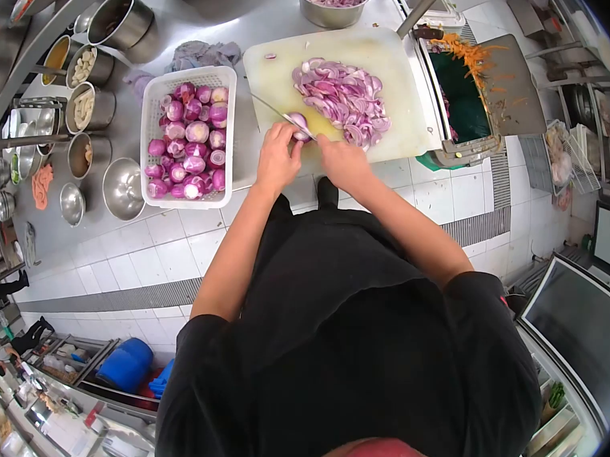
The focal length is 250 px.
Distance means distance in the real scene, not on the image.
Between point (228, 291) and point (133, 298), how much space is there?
2059mm

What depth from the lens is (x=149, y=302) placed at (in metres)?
1.738

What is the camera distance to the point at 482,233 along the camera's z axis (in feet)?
5.163

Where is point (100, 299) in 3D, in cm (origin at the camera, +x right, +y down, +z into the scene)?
(-207.2, 72.6, 177.9)

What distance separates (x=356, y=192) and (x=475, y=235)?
1.712 metres

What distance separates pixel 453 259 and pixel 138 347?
2.521m

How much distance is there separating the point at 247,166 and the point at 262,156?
12.8cm

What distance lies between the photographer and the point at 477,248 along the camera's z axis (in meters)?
1.566

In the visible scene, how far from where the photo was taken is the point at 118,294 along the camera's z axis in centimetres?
176.4

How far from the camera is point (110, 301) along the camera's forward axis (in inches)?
70.53

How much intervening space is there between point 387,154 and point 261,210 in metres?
0.324

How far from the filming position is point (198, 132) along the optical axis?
483 mm

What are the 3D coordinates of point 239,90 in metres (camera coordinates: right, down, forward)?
(-0.161, -0.353, 0.540)

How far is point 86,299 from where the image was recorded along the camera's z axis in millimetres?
1831

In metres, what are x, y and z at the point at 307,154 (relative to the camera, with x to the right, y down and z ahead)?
(0.008, -0.169, 0.540)

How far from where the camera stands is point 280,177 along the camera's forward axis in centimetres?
45.7

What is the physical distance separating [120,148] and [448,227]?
189.8 cm

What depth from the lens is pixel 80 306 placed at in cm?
192.2
